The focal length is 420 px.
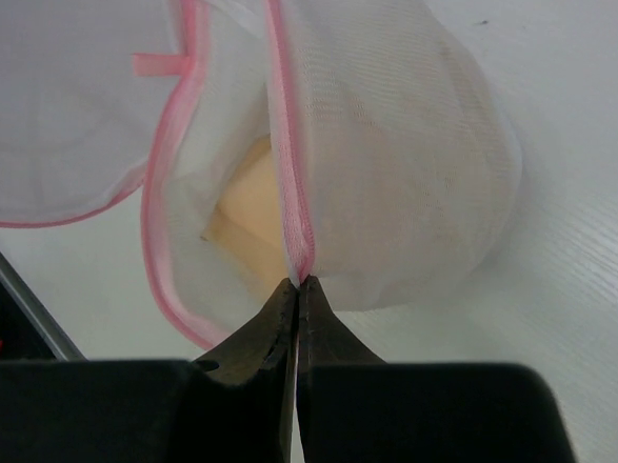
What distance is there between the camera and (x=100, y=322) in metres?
0.403

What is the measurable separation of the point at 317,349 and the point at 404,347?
0.201 metres

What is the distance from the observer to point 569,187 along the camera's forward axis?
223 millimetres

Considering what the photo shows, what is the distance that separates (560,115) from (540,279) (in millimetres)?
91

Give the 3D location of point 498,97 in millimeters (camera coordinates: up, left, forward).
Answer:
(78, -110, 238)

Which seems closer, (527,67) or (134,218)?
(527,67)

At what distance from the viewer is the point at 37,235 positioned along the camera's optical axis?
0.449 metres

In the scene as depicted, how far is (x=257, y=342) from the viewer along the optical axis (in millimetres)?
87

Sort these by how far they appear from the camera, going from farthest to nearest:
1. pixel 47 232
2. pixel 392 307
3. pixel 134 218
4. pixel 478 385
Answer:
pixel 47 232 > pixel 134 218 > pixel 392 307 > pixel 478 385

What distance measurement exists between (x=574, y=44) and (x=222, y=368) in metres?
0.251

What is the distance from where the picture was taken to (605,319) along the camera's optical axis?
0.708 feet

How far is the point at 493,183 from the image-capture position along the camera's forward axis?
0.223 m

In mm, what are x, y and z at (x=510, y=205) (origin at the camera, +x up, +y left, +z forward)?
(15, -114, 232)

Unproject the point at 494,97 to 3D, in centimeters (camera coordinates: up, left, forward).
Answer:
(7.7, -10.7, 23.7)

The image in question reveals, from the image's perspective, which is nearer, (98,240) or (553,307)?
(553,307)

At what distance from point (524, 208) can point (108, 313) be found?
1.197 ft

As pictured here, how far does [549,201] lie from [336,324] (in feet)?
0.610

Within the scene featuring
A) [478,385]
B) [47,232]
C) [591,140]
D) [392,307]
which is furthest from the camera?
[47,232]

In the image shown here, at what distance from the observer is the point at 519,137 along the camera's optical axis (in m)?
0.234

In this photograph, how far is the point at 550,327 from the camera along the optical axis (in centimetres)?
22.8

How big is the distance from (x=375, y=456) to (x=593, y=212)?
9.49 inches

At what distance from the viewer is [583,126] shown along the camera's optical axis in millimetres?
219

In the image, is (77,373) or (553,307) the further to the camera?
(553,307)
